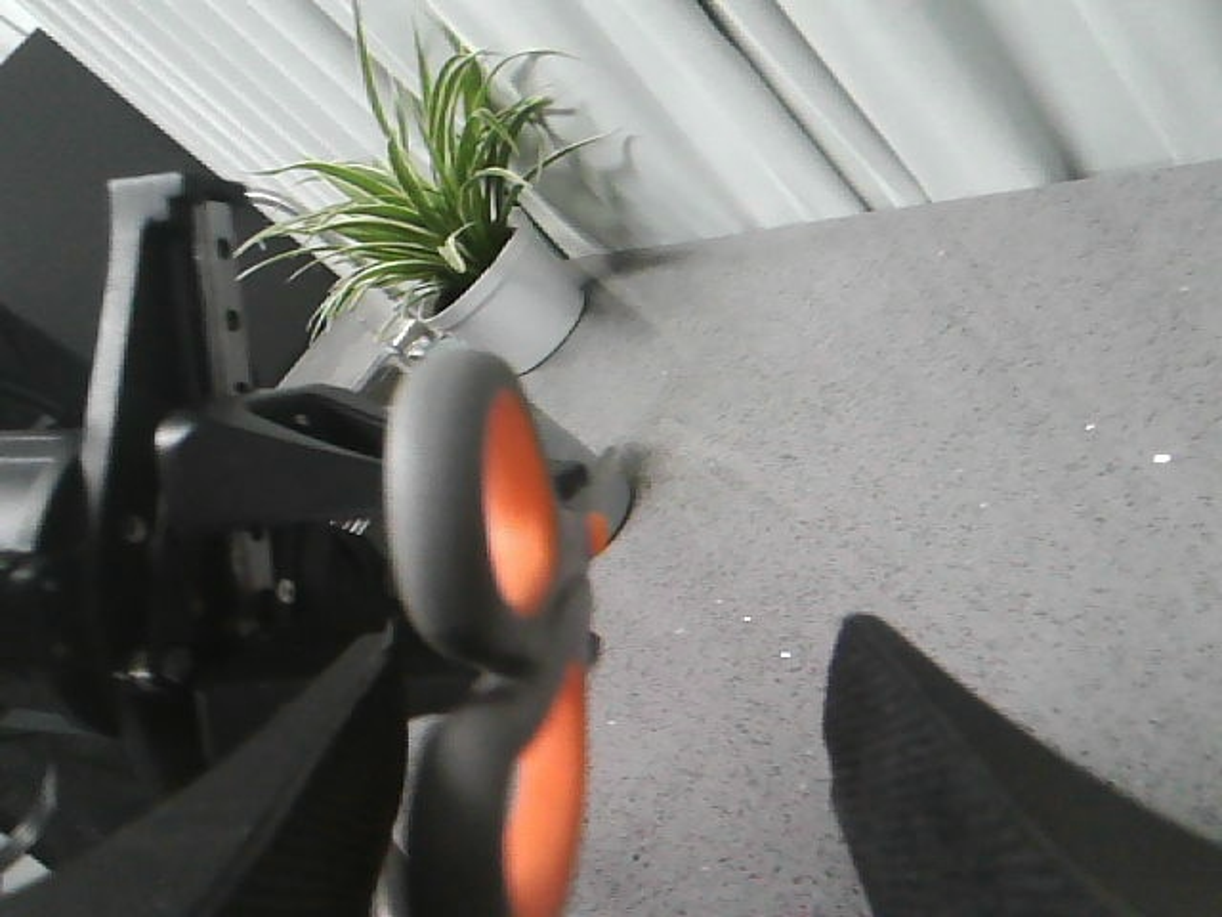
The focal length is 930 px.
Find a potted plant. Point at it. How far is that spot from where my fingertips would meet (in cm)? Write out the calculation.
Where the fingertips would meet: pixel (623, 692), depth ≈ 11.7 cm
Potted plant: pixel (426, 228), depth ≈ 108.1 cm
Ahead = object depth − fingertip depth = 108.1 − 11.7 = 96.4 cm
Right of the fingertips ≈ -22.2 cm
Down from the fingertips ≈ -27.5 cm
Total distance = √(ahead² + right² + down²) = √(96.4² + (-22.2)² + (-27.5)²) = 102.7 cm
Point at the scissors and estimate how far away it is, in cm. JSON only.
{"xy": [489, 554], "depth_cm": 11.0}
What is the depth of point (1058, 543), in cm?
46.2
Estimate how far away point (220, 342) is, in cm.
19.9
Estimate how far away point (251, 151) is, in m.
1.74
